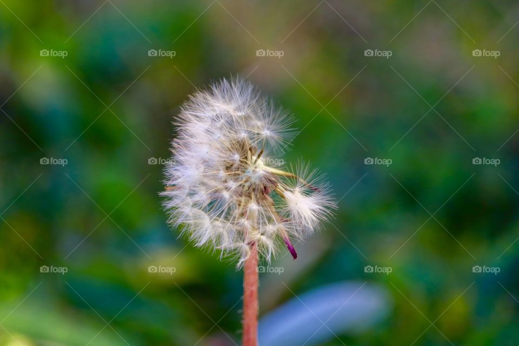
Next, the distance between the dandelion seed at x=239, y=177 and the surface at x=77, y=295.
2.8 inches
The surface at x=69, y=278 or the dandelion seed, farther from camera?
the surface at x=69, y=278
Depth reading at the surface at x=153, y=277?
7.7 inches
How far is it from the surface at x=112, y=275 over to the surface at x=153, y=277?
0.4 inches
